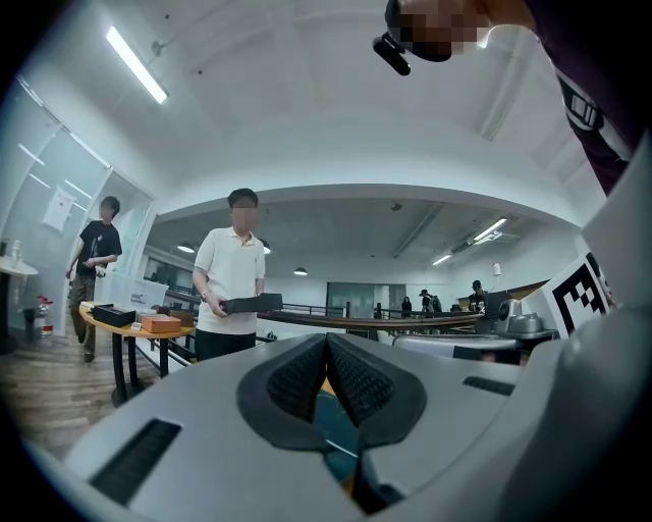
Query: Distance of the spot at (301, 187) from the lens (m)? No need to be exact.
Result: The spot at (301, 187) is at a depth of 1.5 m.
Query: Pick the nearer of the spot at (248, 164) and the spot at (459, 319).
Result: In the depth comparison of the spot at (248, 164) and the spot at (459, 319), the closer one is the spot at (459, 319).
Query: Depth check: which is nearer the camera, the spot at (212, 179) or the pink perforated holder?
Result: I'd need a view that shows the pink perforated holder, and this one doesn't.
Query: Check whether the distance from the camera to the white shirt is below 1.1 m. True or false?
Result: true
